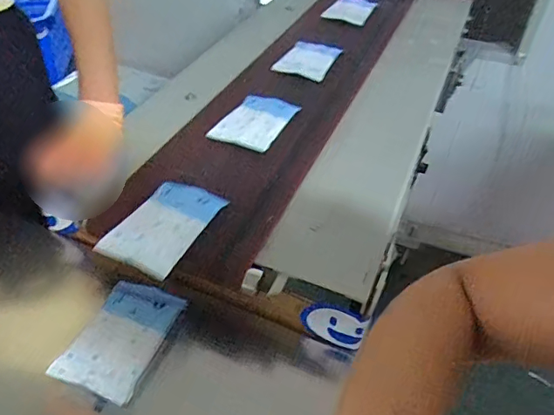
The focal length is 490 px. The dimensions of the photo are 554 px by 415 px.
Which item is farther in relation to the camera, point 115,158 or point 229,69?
point 229,69

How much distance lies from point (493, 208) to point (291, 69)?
3.502 feet

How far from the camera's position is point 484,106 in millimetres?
1308

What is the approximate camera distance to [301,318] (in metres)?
0.544

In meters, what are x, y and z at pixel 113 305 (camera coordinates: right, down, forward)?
(-0.183, 0.110, 0.536)

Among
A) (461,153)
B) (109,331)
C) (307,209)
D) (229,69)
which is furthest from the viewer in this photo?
(461,153)

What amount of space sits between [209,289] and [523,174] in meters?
1.260

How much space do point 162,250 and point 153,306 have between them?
0.276 feet

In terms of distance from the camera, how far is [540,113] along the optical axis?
4.262 ft

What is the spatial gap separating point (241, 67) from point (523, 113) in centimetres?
75.3

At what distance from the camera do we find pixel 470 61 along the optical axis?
48.77 inches

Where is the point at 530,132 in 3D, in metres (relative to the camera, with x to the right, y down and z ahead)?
(0.694, -0.207, 1.363)

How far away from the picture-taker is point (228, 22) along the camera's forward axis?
1447 millimetres

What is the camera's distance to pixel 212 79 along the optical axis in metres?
1.198

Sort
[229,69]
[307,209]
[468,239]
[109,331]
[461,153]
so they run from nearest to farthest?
[109,331] → [307,209] → [229,69] → [461,153] → [468,239]

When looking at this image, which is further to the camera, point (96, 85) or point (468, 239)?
point (468, 239)

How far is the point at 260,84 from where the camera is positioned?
1.071 m

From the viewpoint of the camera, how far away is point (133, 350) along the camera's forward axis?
0.495 metres

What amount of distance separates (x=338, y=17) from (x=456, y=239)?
979 millimetres

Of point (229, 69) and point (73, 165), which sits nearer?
point (73, 165)

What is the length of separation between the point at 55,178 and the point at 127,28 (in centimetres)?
104.3

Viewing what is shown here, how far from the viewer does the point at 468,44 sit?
4.119 feet

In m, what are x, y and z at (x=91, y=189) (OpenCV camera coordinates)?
(-0.237, -0.023, 0.611)
